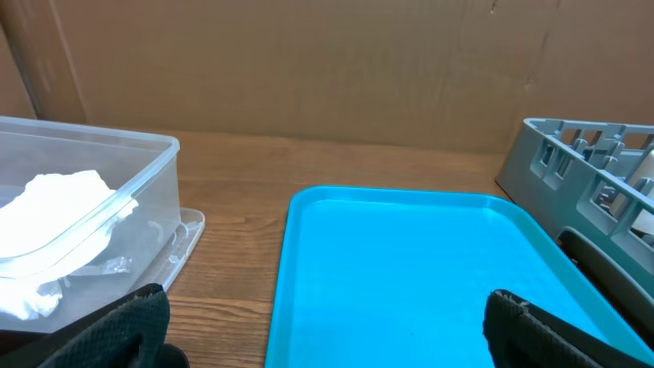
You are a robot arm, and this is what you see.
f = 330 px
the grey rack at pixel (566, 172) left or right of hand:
right
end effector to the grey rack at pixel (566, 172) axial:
286mm
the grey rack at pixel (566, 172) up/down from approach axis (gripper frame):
down: 86mm
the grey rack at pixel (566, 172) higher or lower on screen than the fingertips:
higher
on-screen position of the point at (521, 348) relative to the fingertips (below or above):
below
